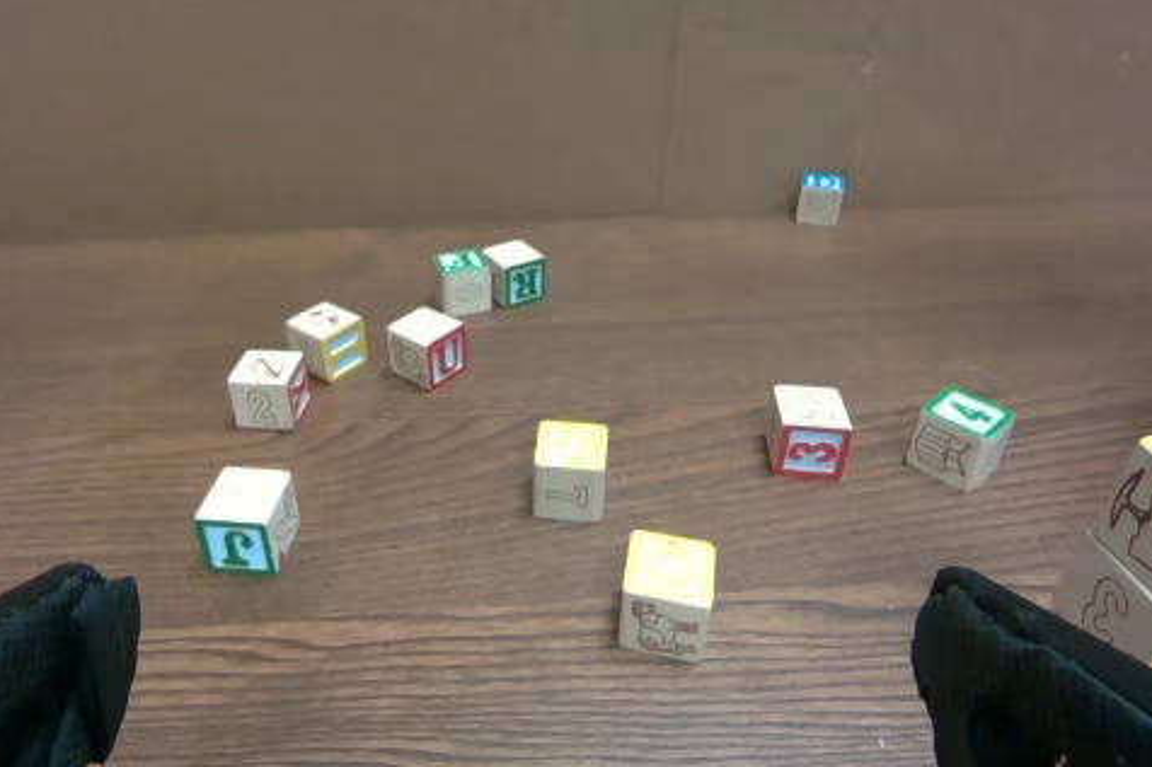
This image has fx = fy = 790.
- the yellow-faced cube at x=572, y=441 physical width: 3 centimetres
